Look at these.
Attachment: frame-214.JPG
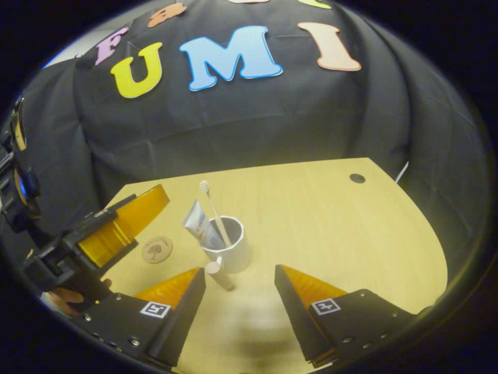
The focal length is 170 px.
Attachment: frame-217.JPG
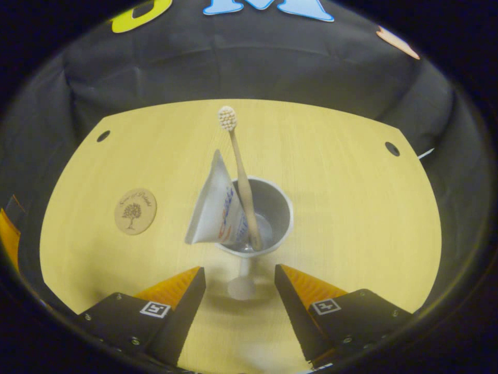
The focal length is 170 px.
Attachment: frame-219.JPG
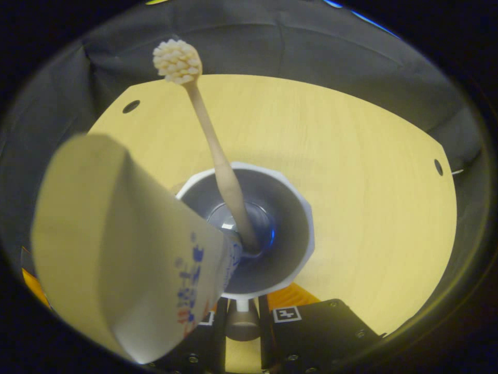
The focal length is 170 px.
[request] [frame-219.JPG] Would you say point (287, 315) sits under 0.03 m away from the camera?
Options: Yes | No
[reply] No
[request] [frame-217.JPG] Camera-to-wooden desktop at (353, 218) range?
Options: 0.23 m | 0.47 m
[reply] 0.23 m
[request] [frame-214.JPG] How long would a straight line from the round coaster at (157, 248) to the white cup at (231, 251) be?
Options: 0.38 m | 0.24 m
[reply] 0.24 m
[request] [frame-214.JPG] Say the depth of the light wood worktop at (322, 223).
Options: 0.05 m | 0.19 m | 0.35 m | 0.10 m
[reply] 0.35 m
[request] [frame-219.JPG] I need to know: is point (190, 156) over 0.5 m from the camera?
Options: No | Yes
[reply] No
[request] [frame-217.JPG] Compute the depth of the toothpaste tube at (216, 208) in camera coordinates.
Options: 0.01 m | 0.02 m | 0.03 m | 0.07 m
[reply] 0.07 m
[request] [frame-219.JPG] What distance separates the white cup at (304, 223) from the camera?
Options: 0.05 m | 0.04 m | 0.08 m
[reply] 0.08 m
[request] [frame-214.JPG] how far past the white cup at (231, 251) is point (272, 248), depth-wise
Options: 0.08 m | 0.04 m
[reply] 0.08 m
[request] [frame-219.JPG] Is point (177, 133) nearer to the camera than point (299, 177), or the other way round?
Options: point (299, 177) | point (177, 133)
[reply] point (299, 177)
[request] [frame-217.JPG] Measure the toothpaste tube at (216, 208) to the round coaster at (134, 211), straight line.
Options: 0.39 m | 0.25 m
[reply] 0.25 m
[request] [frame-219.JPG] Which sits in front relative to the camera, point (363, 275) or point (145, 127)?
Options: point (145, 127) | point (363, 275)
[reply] point (363, 275)
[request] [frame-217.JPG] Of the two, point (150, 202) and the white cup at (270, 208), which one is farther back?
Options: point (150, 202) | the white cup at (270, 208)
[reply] point (150, 202)
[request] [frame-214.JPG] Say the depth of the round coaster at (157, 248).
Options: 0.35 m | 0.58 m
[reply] 0.35 m
